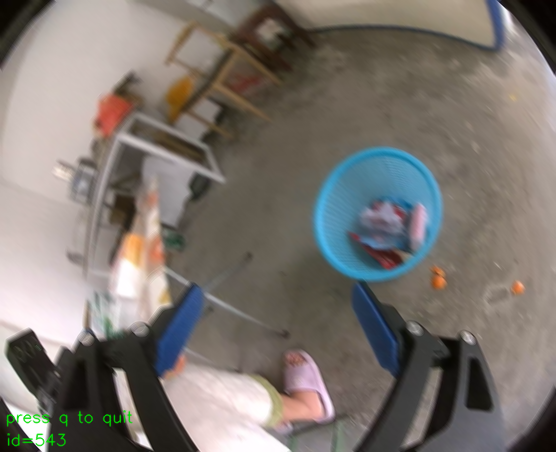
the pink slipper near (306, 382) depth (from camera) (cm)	49
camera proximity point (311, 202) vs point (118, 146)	point (311, 202)
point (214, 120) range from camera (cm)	166
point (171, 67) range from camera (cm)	149
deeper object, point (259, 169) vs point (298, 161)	point (259, 169)
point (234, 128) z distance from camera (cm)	137
